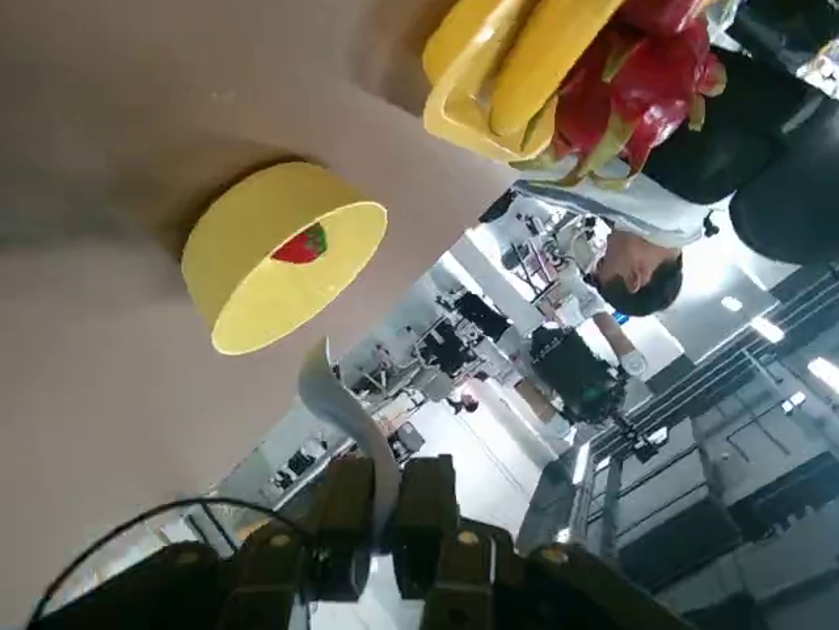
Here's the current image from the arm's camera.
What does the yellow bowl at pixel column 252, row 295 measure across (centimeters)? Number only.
9.6
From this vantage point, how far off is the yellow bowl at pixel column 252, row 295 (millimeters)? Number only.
304
